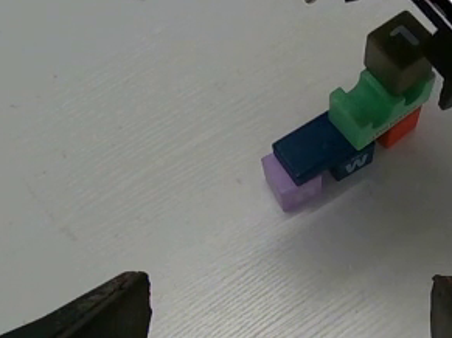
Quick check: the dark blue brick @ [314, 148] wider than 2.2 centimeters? yes
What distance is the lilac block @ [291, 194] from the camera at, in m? 0.392 meters
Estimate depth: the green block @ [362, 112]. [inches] 14.0 inches
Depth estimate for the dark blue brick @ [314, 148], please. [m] 0.379 meters
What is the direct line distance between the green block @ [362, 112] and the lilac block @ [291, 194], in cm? 7.3 centimeters
